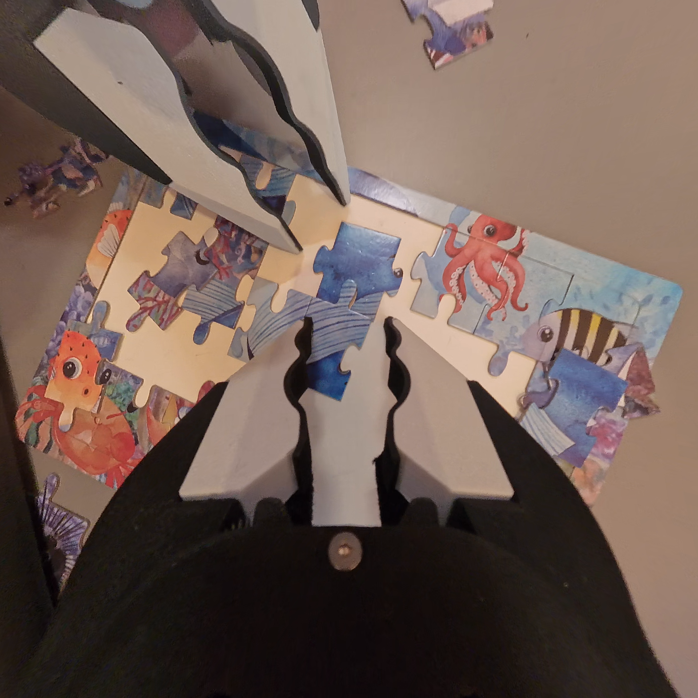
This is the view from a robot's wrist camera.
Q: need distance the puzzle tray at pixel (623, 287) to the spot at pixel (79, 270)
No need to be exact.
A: Estimated: 0.30 m.
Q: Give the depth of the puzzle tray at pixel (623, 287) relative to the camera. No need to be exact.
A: Maybe 0.15 m.
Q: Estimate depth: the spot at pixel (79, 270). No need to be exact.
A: 0.17 m.
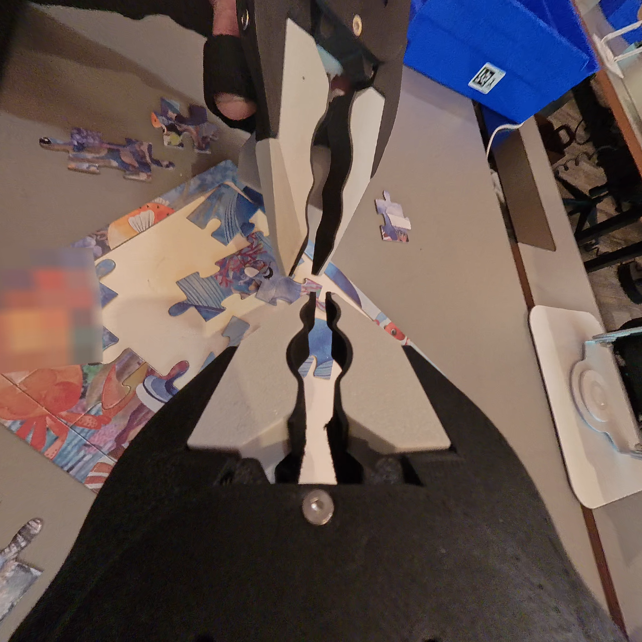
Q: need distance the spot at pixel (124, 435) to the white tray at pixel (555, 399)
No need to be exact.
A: Estimated: 0.41 m.
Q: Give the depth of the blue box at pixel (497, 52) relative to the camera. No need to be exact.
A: Maybe 0.36 m.
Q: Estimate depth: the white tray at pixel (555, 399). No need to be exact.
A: 0.31 m.
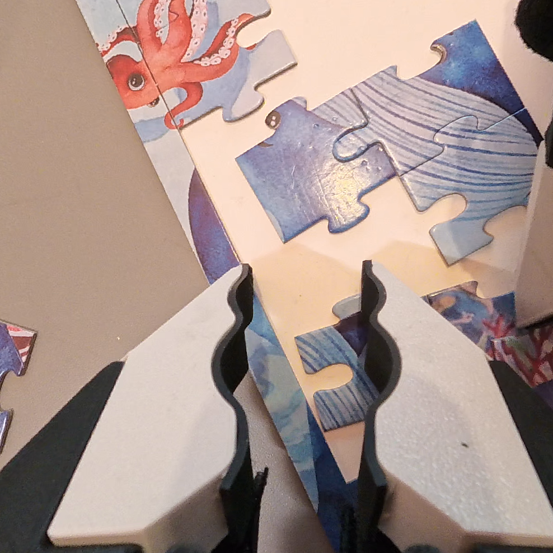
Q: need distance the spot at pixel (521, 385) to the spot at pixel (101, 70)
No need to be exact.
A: Estimated: 0.17 m.
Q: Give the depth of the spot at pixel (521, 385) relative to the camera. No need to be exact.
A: Maybe 0.08 m.
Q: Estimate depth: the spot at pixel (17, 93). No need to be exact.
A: 0.18 m.
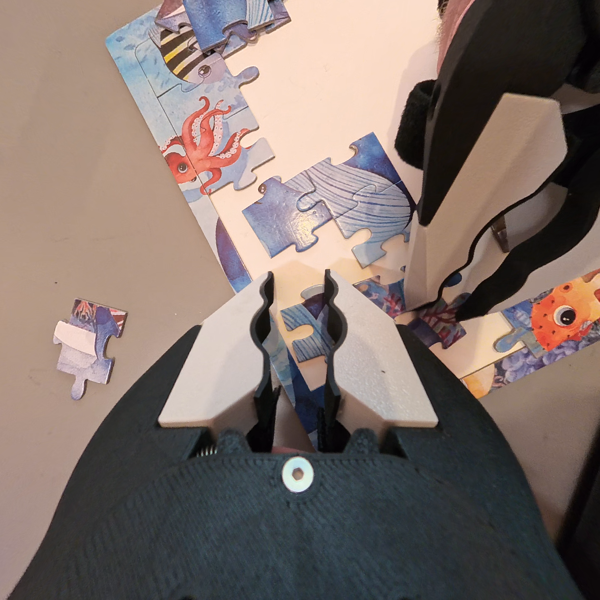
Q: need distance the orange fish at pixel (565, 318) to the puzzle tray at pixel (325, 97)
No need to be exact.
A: Estimated: 0.19 m.
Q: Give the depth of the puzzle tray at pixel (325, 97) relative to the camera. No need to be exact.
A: Maybe 0.15 m.
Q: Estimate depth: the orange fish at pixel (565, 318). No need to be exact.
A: 0.15 m.
